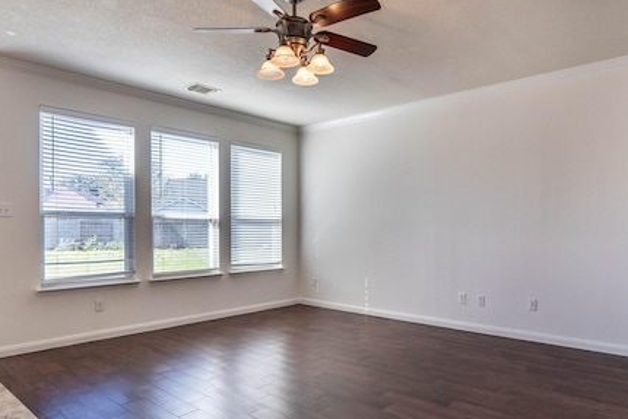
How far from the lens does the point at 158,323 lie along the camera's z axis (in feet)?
17.0

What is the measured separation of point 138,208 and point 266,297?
218 centimetres

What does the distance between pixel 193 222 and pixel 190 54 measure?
2.25m

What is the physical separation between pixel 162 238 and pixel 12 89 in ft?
6.57

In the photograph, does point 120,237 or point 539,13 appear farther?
point 120,237

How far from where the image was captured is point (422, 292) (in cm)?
513

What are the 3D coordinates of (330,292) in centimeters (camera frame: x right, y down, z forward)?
(28, 124, 626)

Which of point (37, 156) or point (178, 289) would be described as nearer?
point (37, 156)

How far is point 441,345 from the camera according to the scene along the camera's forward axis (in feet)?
13.6

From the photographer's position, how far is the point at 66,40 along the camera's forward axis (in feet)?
12.7

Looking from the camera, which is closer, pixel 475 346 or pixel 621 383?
pixel 621 383

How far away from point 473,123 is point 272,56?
286 centimetres

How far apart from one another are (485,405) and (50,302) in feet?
13.7

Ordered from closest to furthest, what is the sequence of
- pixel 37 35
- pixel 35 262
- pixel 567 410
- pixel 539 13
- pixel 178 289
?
pixel 567 410
pixel 539 13
pixel 37 35
pixel 35 262
pixel 178 289

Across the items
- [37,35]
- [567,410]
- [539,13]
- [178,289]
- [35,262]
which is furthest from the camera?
[178,289]

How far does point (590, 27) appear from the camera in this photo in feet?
10.3

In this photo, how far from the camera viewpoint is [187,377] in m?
3.49

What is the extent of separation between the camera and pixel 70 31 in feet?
12.1

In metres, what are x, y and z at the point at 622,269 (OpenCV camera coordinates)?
(2.86, 0.55, 3.59)

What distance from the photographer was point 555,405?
2627mm

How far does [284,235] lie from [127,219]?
2256 millimetres

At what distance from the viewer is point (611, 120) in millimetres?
3714

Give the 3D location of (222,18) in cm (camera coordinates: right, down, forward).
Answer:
(-64, -140, 330)
